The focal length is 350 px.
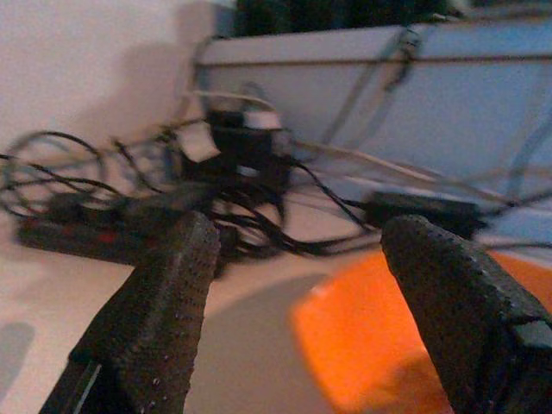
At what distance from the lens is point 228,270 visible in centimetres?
34.5

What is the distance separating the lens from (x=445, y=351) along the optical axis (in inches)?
2.90

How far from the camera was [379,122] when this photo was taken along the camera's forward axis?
46.0cm

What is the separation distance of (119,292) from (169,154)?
1.727 feet

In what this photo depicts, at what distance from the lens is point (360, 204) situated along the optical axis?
0.469m

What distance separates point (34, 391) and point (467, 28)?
1.593ft

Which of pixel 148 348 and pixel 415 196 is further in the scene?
pixel 415 196

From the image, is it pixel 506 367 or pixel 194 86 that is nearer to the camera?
pixel 506 367

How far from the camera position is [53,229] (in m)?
0.367

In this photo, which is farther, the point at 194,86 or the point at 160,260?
the point at 194,86

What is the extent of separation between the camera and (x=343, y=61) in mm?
461

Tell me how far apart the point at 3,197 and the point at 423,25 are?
0.535 m

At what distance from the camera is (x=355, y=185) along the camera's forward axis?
503mm

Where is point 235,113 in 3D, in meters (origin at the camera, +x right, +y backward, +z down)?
(-0.062, -0.506, -0.139)

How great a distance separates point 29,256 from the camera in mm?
365

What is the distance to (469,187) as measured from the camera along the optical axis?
422 millimetres

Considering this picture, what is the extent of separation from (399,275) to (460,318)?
2.9 cm

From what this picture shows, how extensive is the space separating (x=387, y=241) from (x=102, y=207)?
342 millimetres

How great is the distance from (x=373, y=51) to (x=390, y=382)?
38.0cm

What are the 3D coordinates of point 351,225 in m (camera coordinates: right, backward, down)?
(0.093, -0.445, 0.021)

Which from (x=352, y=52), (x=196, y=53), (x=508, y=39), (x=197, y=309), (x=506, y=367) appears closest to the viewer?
(x=506, y=367)

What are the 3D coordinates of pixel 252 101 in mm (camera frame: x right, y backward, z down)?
(-42, -564, -175)

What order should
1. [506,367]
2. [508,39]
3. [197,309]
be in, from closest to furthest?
[506,367], [197,309], [508,39]
